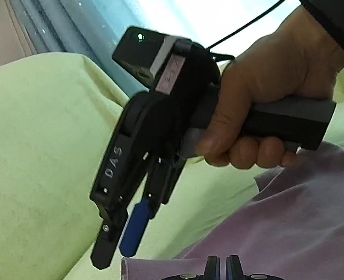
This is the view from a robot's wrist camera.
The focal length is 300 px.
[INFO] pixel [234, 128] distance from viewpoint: 20.9 centimetres.
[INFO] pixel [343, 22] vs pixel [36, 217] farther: Pixel [36, 217].
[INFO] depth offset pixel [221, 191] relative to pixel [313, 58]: 19.9 centimetres.
